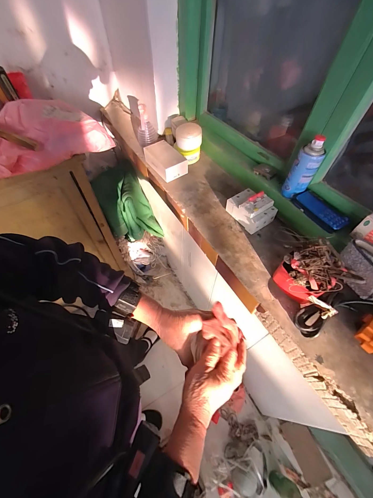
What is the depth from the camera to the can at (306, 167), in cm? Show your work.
Edges: (322, 135), (287, 198)
Physical size across the view ≈ 17.3 cm
Size in pixels = √((322 − 287)² + (198 − 135)²) = 72 px
Focal length ≈ 210 px
Depth = focal length × physical size ÷ size in pixels = 210 × 17.3 ÷ 72 = 50.5 cm
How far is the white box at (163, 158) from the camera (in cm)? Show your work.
Edges: (150, 144), (181, 176)
Physical size across the view ≈ 16.3 cm
Size in pixels = √((181 − 150)² + (176 − 144)²) = 45 px
Depth = focal length × physical size ÷ size in pixels = 210 × 16.3 ÷ 45 = 76.1 cm
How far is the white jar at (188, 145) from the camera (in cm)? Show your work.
Edges: (189, 121), (189, 164)
Physical size across the view ≈ 15.7 cm
Size in pixels = 164 − 121 = 43 px
Depth = focal length × physical size ÷ size in pixels = 210 × 15.7 ÷ 43 = 76.7 cm
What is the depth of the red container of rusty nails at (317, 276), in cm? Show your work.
Edges: (296, 241), (342, 288)
Physical size across the view ≈ 13.5 cm
Size in pixels = √((342 − 296)² + (288 − 241)²) = 66 px
Depth = focal length × physical size ÷ size in pixels = 210 × 13.5 ÷ 66 = 43.0 cm
